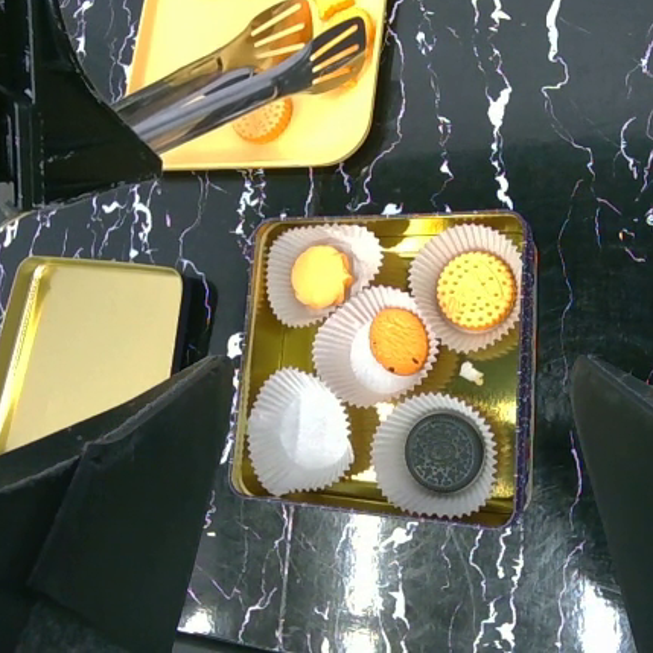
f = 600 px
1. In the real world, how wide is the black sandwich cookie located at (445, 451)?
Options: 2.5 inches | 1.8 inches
1.8 inches
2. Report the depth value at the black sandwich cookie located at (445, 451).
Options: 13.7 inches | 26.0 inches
13.7 inches
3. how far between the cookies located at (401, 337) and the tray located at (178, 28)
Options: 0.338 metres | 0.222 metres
0.338 metres
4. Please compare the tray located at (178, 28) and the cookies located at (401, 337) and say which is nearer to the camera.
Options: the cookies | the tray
the cookies
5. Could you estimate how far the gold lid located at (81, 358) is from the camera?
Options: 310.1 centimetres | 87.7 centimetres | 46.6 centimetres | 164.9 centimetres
46.6 centimetres
